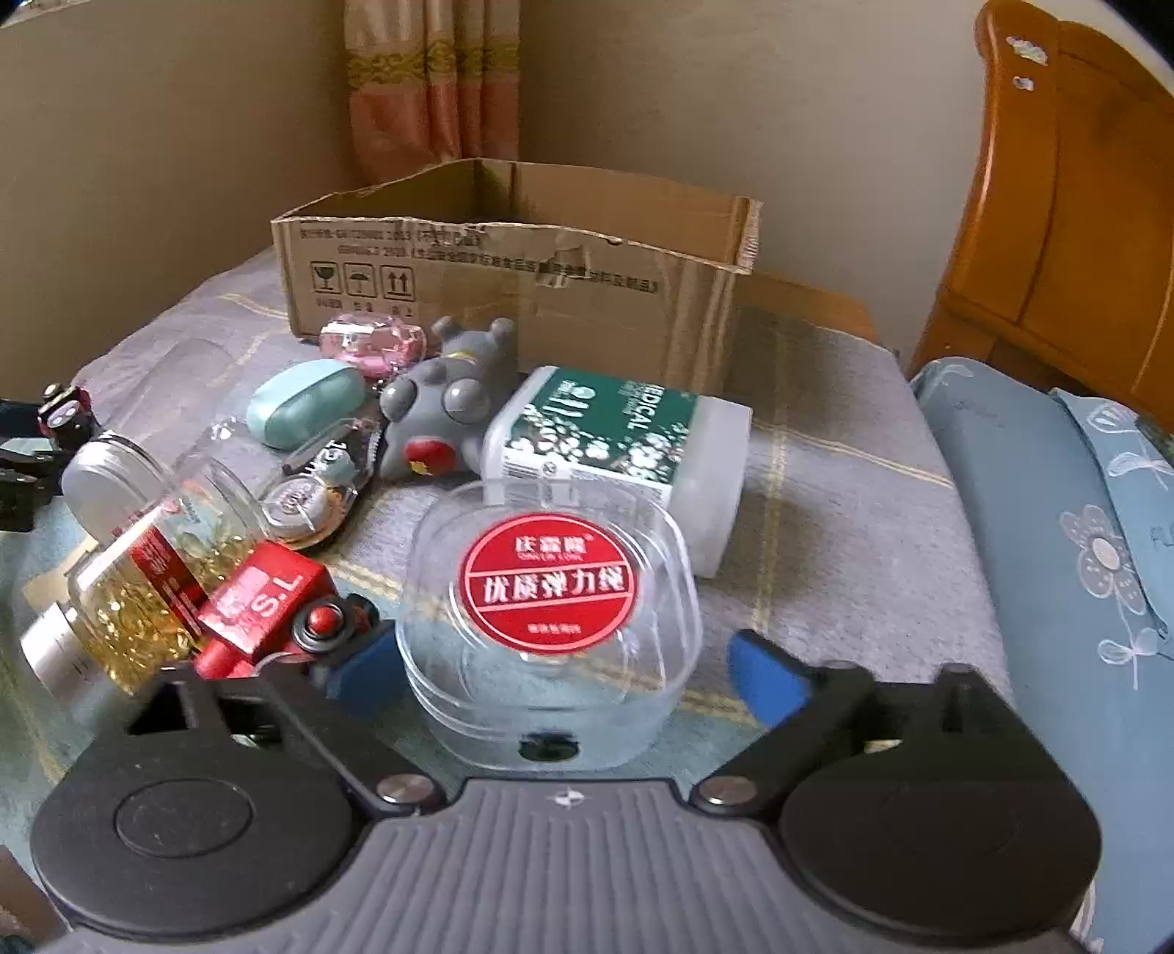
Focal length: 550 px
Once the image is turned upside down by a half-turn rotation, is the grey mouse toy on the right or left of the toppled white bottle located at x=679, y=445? right
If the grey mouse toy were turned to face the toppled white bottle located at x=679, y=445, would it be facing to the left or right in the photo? right
